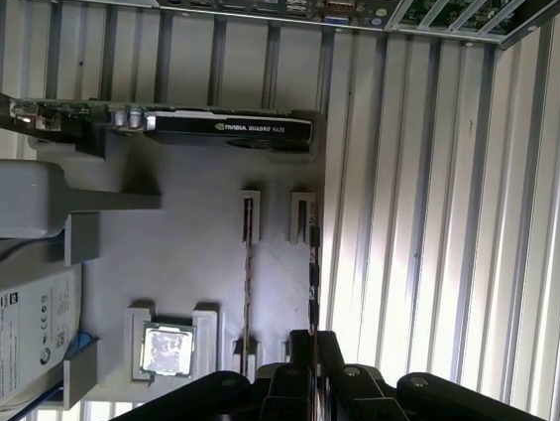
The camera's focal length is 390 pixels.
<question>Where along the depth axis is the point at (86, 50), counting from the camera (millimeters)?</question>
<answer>282 mm</answer>
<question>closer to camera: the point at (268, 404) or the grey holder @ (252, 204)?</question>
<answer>the point at (268, 404)</answer>
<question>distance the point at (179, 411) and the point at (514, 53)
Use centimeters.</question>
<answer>31.7 cm</answer>
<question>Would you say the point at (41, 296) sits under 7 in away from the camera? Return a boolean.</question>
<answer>false</answer>
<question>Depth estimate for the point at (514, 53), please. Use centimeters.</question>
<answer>28.3 cm</answer>
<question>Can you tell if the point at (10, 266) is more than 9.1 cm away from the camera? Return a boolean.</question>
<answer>true</answer>
